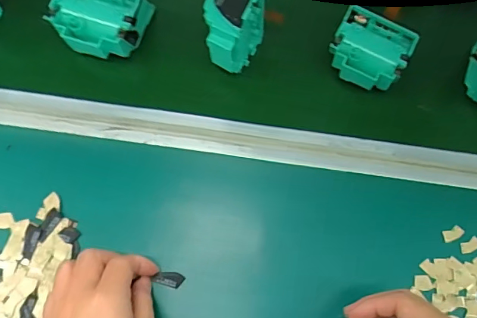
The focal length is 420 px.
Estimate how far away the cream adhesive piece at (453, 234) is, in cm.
40.1
